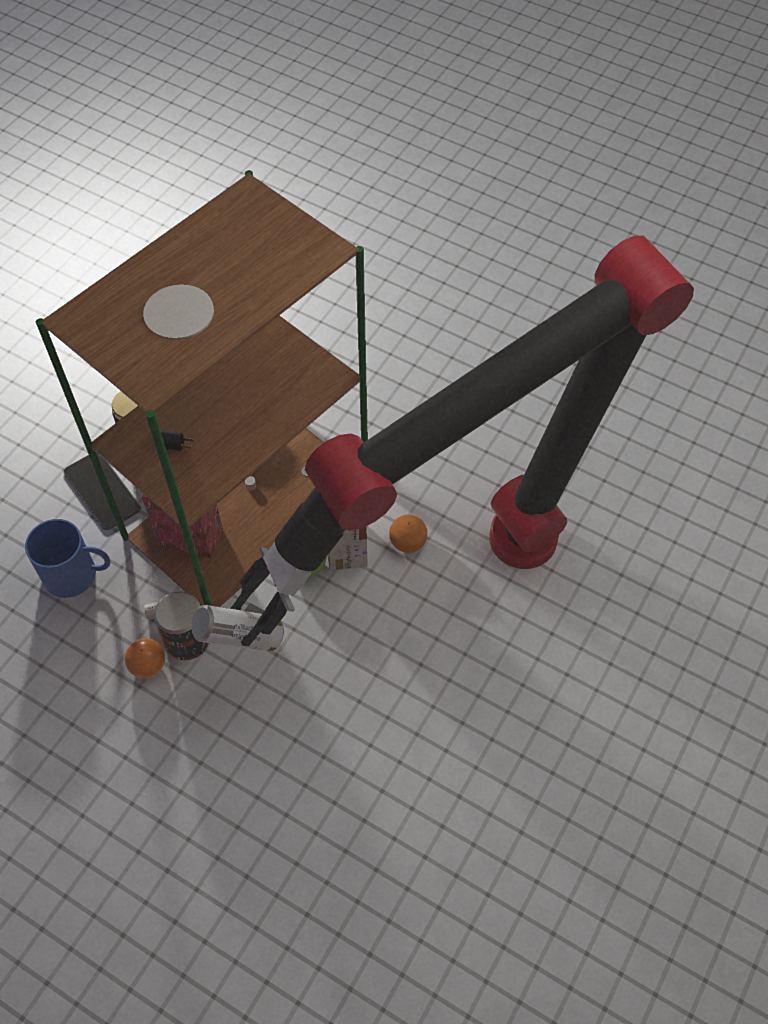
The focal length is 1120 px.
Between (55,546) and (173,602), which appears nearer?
(173,602)

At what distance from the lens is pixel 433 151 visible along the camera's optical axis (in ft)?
8.068

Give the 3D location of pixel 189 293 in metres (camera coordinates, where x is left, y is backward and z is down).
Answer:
(0.258, -1.485, -0.289)

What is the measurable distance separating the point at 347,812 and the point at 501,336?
3.204 feet

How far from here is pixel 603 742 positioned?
176.4 centimetres

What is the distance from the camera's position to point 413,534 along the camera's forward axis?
6.213ft

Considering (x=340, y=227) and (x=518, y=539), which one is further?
(x=340, y=227)

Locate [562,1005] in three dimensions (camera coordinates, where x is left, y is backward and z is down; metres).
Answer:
(-0.250, -1.567, 0.690)

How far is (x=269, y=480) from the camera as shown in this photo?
200.9 centimetres

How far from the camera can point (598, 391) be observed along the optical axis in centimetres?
159.7

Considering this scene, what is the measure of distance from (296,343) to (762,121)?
4.437ft

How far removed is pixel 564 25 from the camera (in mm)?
2684

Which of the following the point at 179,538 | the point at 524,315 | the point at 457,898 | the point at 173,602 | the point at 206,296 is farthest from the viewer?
the point at 524,315

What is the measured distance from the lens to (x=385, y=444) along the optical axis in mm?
1484

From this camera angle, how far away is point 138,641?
179.5cm

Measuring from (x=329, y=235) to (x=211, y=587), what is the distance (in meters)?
0.656

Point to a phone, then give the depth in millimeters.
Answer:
[94,494], 1992 millimeters

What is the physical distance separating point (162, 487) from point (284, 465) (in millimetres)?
391
